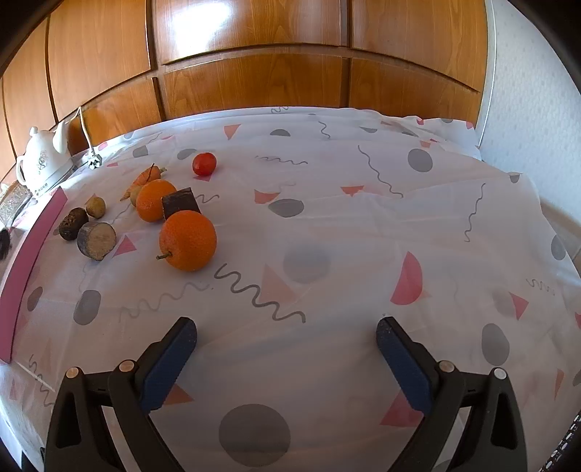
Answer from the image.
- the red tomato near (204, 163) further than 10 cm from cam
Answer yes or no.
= yes
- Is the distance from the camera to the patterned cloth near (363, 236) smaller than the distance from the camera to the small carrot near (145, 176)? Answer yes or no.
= yes
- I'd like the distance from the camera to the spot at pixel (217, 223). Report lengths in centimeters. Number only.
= 17.4
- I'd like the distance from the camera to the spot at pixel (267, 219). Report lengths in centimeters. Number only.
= 17.5
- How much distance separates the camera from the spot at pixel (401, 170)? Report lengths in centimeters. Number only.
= 20.7
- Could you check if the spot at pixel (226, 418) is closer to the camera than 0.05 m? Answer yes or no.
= no
